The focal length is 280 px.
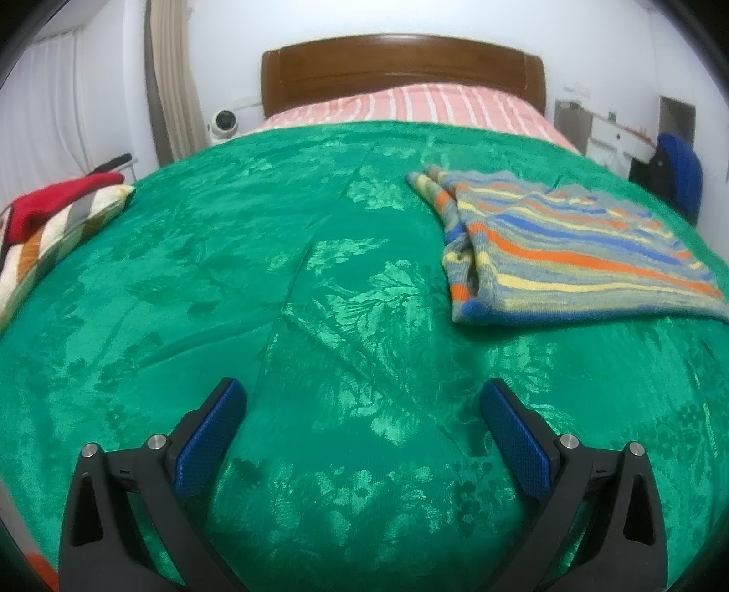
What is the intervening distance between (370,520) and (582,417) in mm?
86

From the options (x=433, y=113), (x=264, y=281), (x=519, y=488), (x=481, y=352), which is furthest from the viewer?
(x=433, y=113)

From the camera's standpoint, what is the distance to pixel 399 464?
75 millimetres

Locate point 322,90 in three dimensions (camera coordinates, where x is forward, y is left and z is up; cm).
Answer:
(133.5, 23.1, 127.0)

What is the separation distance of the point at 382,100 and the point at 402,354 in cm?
151.0

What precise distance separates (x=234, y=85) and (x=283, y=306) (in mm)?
2212

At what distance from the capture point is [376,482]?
0.071 metres

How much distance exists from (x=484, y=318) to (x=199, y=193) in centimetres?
35.9

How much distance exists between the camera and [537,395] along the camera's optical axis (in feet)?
0.286

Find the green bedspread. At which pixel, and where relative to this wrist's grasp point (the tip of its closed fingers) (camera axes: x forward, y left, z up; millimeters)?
[273,273], offset (23, 50, 51)

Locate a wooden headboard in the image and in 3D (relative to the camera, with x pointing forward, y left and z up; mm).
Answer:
(401, 63), at (1183, -235, 1383)

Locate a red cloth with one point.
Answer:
(47, 199)

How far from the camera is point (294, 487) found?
0.228 ft

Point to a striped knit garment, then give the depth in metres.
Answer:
(569,254), 0.137 metres

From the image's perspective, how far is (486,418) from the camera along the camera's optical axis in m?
0.083

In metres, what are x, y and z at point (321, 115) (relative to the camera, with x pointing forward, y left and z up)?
(1.244, 0.208, 0.982)

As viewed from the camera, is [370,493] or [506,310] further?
[506,310]

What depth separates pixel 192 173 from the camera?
419 millimetres

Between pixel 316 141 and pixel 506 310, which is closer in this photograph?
pixel 506 310

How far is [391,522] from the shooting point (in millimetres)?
61

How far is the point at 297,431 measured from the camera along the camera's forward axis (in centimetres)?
8.4
